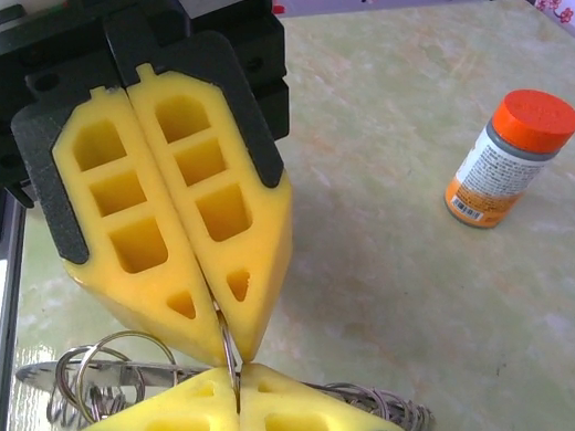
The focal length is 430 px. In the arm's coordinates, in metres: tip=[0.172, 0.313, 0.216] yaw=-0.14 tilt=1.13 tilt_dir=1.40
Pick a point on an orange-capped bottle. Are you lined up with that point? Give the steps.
Orange-capped bottle: pixel (532, 124)
Where the gripper would land if lowered vertically: (237, 388)
Error right in the image: about 0.214 m
Error up in the image: about 0.207 m
Image right, in the arm's axes = (cos(yaw), sin(yaw)) = (cos(-0.14), sin(-0.14)) = (0.990, -0.140)
Image up, in the arm's axes = (-sin(yaw), cos(yaw)) = (0.140, 0.990)
Move = error right * image right + error up * image up = 0.214 * (0.990, -0.140) + 0.207 * (0.140, 0.990) = (0.241, 0.175) m
New position = tip + move = (0.172, 0.313) + (0.241, 0.175) = (0.413, 0.488) m
Length of the move = sqrt(0.241^2 + 0.175^2) = 0.298 m
Lined up (within 0.02 m)? 0.298 >= 0.02, so no
